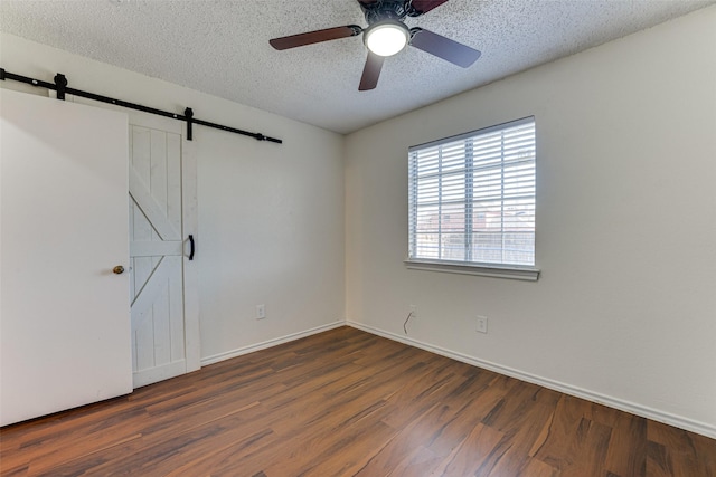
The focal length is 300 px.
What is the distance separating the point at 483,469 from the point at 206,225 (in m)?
2.68

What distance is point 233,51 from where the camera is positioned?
2.12 metres

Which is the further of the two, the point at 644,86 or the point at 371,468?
the point at 644,86

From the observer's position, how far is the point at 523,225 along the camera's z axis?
7.95 feet

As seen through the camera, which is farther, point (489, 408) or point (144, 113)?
point (144, 113)

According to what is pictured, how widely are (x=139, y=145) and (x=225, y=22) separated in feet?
3.93

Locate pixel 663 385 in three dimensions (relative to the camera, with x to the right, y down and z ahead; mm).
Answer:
(1879, 907, 1854)

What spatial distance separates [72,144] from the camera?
6.57 ft

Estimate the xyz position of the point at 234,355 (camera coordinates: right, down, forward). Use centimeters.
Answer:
(-119, 113, 291)

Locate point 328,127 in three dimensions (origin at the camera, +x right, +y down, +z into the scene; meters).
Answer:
(-0.36, -1.35, 3.67)

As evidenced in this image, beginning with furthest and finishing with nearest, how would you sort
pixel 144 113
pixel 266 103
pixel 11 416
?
pixel 266 103, pixel 144 113, pixel 11 416

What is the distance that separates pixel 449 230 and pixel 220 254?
85.9 inches

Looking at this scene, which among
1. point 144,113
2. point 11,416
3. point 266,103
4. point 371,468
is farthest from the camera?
point 266,103

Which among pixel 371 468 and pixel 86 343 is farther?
pixel 86 343

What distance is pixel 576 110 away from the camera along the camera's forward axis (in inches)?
84.6

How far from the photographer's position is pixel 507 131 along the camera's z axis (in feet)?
8.25

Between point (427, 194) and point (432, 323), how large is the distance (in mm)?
1297

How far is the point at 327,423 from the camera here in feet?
6.11

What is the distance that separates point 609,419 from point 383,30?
8.70 feet

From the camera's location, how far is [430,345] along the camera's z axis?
119 inches

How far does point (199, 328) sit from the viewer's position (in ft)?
8.80

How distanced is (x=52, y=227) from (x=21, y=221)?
0.13 m

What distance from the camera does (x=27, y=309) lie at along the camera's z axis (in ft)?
6.15
